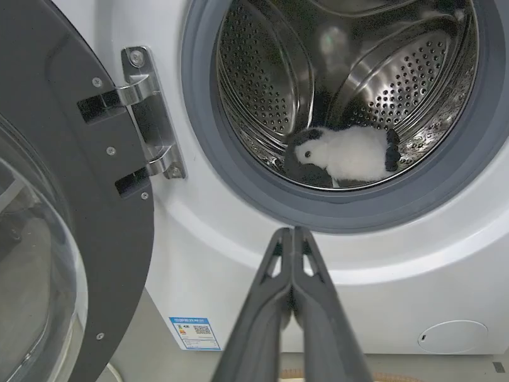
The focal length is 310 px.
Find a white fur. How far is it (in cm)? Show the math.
Position in the image: (348, 151)
Opposite edges: (296, 153), (385, 153)
Span in pixels = 385 - 296 = 89 px
Actual span ≈ 16.1 cm
Depth = focal length * actual span / span in pixels = 310 * 16.1 / 89 = 56.1 cm
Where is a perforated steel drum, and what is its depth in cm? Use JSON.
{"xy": [329, 63], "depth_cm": 60.1}
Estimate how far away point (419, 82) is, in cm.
60.1
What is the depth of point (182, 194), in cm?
38.9
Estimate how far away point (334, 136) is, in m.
0.57
